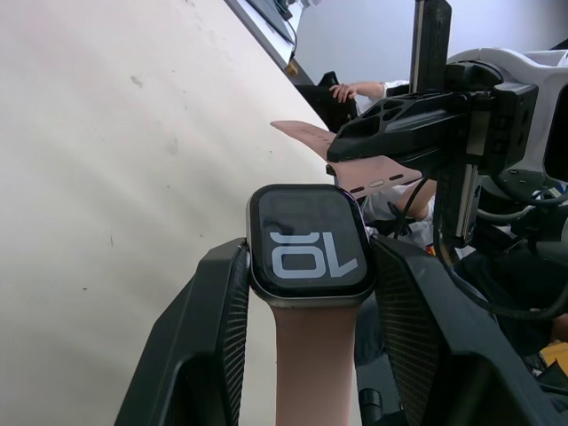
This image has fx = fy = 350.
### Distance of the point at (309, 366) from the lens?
Approximately 9.2cm

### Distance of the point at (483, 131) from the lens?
Approximately 15.0cm

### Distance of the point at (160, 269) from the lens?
Approximately 17.8cm

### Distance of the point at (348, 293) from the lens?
Approximately 8.8cm

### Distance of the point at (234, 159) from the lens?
Approximately 30.5cm

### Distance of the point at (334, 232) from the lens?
Approximately 10.0cm

